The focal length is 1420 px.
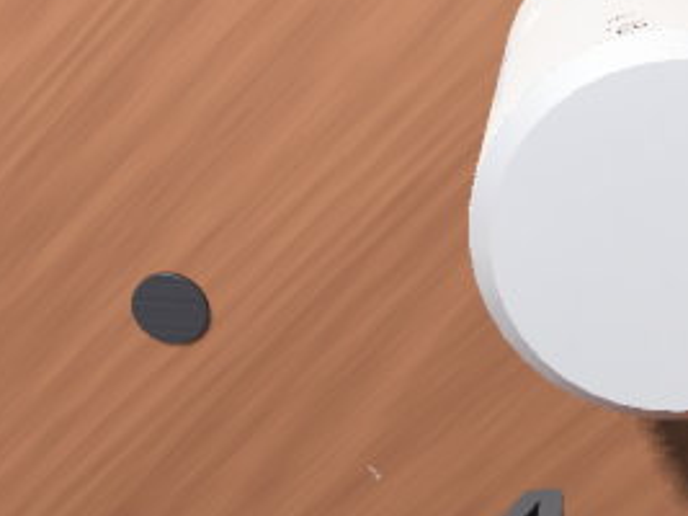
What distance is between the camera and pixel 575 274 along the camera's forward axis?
0.249 meters

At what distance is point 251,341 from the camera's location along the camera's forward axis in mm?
390

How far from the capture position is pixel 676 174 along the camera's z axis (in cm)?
23.9

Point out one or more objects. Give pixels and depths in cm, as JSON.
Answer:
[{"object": "can", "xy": [671, 181], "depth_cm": 23.9}, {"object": "coin", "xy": [171, 308], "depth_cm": 38.7}]

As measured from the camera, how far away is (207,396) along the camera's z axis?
0.399 m
